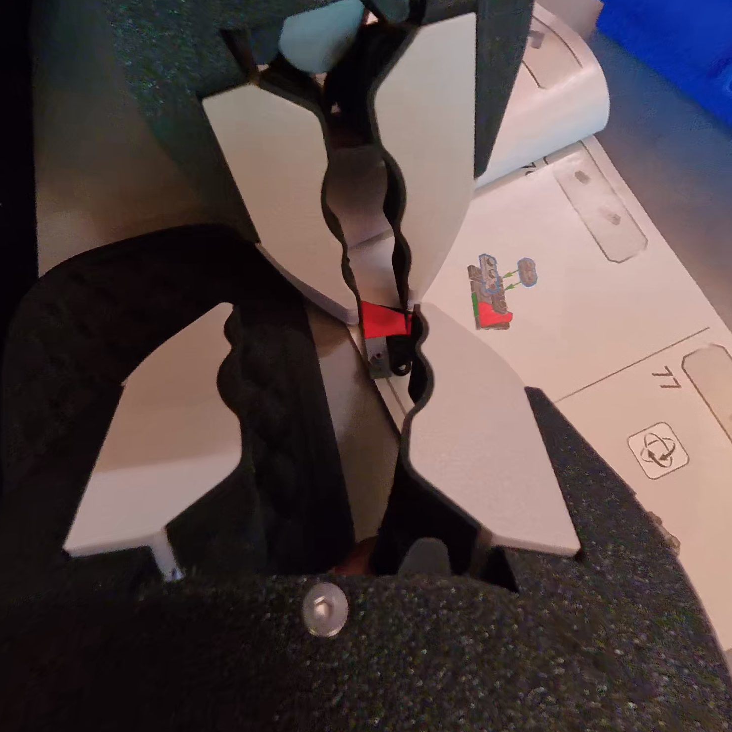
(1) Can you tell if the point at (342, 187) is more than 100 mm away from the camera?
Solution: yes
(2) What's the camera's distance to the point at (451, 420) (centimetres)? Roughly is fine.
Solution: 8 cm
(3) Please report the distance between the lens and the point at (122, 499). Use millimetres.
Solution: 66 mm
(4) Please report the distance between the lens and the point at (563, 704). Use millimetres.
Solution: 48 mm
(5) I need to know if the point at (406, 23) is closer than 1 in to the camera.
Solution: no
